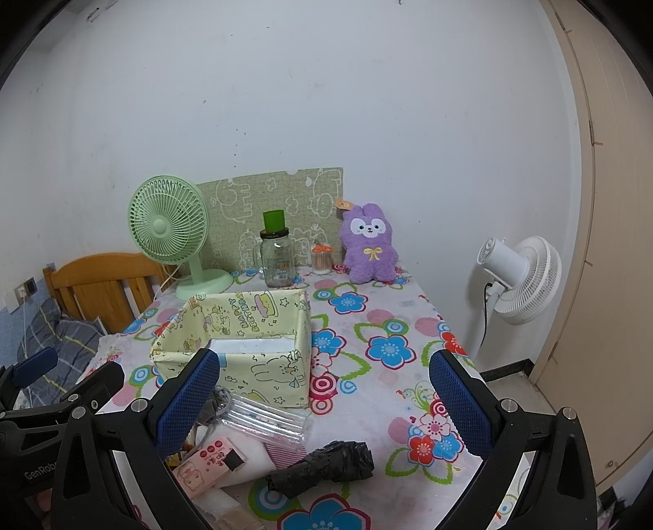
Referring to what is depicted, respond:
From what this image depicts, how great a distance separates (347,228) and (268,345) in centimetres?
37.3

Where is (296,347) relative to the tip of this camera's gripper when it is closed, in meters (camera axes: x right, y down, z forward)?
(-0.031, 0.036, 0.129)

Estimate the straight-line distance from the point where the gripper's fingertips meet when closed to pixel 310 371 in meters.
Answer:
0.247

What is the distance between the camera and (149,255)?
50.6 centimetres

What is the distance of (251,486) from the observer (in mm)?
188

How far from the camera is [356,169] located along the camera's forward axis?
0.647 metres

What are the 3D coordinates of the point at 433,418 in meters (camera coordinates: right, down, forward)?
(0.134, 0.171, 0.254)

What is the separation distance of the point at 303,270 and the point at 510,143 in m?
0.837

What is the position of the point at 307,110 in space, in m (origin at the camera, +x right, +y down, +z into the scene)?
(-0.047, -0.460, 0.571)

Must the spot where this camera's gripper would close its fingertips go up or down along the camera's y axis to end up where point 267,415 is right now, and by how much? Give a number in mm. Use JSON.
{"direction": "down", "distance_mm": 118}

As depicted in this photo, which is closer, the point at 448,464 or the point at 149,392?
the point at 448,464

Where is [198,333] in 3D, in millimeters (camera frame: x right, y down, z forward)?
(-208, 90, 373)

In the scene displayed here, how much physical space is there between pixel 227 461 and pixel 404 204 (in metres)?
0.721

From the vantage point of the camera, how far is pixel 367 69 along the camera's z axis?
51.6cm

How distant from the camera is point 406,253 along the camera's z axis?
0.750m

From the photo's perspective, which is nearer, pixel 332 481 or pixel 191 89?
pixel 332 481

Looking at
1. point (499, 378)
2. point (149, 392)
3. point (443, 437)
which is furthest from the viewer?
point (499, 378)

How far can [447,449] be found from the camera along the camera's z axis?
8.22 inches

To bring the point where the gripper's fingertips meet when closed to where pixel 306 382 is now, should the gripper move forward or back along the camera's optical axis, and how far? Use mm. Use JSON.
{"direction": "forward", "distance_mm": 147}

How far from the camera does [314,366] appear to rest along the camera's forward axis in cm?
36.5

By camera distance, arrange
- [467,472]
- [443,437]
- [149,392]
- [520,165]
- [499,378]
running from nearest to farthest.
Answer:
[467,472], [443,437], [149,392], [520,165], [499,378]

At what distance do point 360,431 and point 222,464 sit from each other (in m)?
0.159

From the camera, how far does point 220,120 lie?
1.861ft

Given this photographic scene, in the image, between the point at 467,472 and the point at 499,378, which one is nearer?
the point at 467,472

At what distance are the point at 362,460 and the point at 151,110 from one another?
3.210ft

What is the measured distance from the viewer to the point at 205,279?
25.50 inches

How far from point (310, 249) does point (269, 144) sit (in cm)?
32.8
